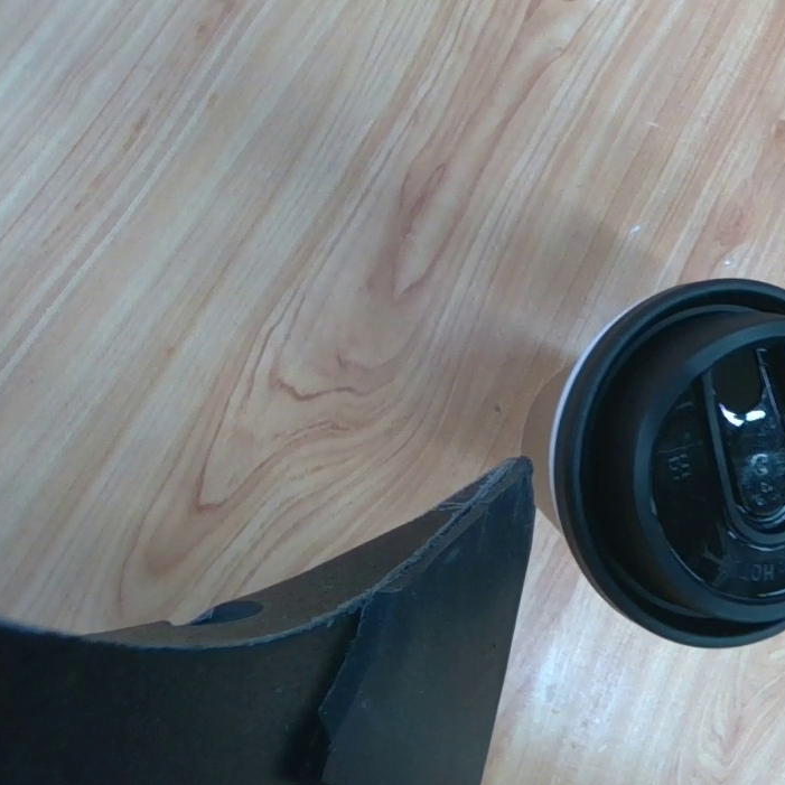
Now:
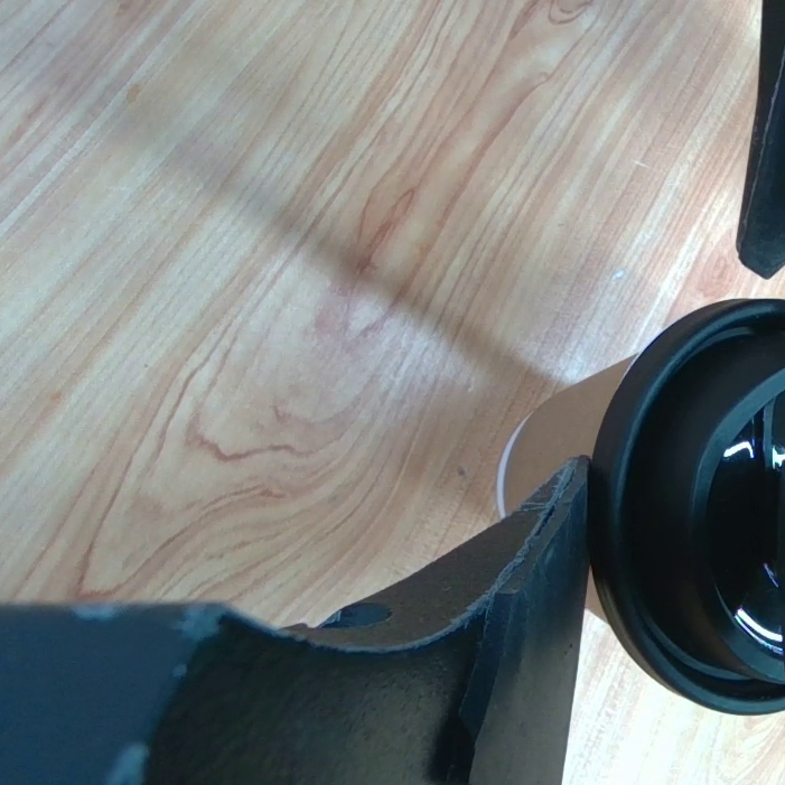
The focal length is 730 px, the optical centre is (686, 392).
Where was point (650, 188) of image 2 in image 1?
[664, 147]
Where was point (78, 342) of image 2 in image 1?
[184, 306]
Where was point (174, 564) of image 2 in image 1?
[266, 484]
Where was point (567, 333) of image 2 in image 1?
[588, 284]
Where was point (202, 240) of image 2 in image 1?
[272, 218]
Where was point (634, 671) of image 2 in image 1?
hidden
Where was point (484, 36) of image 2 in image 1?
[502, 20]
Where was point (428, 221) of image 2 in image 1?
[459, 190]
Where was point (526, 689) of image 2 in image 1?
on the gripper
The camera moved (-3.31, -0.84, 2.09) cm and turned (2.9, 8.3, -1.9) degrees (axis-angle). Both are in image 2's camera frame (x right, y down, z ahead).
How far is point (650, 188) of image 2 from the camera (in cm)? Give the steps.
Match in image 1: (664, 147)
Lens distortion: small
Corrected for the turn = (664, 147) rotated by (-2.9, -8.3, 1.9) degrees = (566, 182)
Shift in x = 566 - 650 = -84 px
Pixels from centre = 566 - 686 = -120 px
Depth = (focal length * move right - pixels from centre * move ahead) / shift = (730 * (-3.31) - (-120) * 2.09) / (-84) = (-2416.3 - (-250.8)) / (-84) = -2165.5 / (-84) = 25.8 cm
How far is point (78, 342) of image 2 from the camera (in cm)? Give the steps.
Match in image 1: (184, 306)
Lens distortion: too large to triangulate
Depth by eye ~ 16.7 cm
